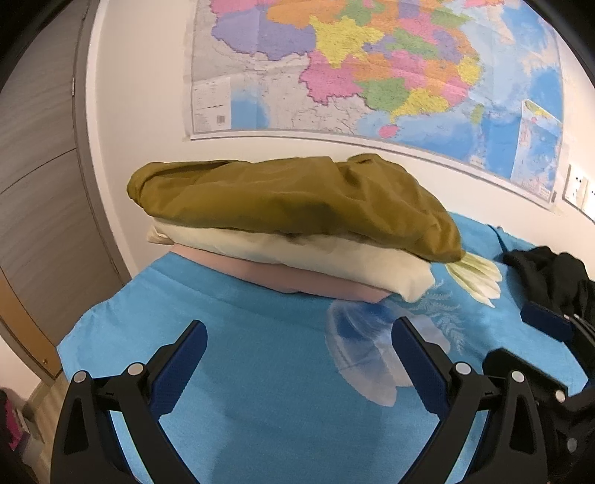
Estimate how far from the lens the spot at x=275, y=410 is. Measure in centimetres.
roughly 15.4 centimetres

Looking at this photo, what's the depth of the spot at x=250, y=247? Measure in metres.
roughly 0.248 metres

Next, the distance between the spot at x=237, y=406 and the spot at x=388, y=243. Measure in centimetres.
roughly 20.3 centimetres

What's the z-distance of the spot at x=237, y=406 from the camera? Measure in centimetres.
roughly 15.4 centimetres

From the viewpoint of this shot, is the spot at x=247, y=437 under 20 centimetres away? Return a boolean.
true

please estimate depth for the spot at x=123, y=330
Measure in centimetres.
roughly 20.1 centimetres

